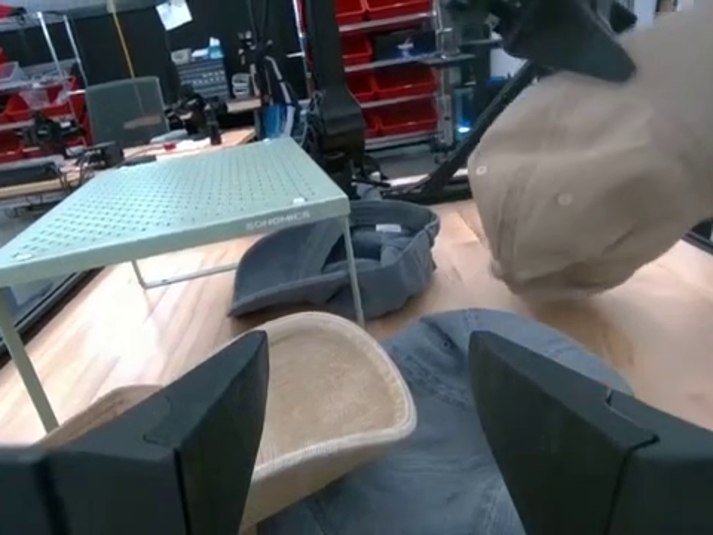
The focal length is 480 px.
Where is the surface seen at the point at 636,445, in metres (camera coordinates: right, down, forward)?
(0.034, 0.022, 0.060)

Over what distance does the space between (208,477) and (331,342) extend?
18.6cm

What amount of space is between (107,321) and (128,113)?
105.50 inches

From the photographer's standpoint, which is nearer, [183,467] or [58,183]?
[183,467]

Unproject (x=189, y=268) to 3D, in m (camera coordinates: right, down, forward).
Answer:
(-0.228, 0.001, 0.642)

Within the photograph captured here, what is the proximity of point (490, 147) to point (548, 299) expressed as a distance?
15.5 cm

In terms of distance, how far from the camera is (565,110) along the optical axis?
1.039ft

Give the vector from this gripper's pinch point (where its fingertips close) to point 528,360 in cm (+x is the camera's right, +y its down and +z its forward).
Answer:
(2.7, -0.3, -2.2)

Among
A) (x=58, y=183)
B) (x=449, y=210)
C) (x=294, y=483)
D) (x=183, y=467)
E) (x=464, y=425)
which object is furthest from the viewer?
(x=58, y=183)

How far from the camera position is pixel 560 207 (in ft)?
1.057

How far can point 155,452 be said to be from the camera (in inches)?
2.20

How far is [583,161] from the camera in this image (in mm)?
307

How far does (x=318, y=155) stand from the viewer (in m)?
0.714

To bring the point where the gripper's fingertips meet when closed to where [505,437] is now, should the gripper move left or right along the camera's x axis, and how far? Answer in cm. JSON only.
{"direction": "right", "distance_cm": 2.4}

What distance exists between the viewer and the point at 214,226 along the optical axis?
0.311 m

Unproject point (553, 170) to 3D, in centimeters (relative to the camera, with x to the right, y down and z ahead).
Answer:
(12.8, -6.3, 32.1)

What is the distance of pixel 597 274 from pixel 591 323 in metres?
0.061

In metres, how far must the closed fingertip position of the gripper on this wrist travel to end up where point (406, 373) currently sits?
0.199

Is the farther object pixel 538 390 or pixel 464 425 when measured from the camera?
pixel 464 425

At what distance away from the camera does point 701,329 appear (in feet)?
1.241

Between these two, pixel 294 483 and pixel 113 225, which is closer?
pixel 294 483

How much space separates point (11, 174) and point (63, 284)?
2.142m

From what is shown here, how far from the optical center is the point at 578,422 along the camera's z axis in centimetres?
6.9

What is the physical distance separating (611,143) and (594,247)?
0.226 feet

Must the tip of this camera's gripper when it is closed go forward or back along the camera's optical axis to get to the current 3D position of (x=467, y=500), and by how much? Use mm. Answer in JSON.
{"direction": "forward", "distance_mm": 123}

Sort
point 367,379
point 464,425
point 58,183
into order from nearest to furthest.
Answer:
1. point 367,379
2. point 464,425
3. point 58,183

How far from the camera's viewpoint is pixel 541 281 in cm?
39.7
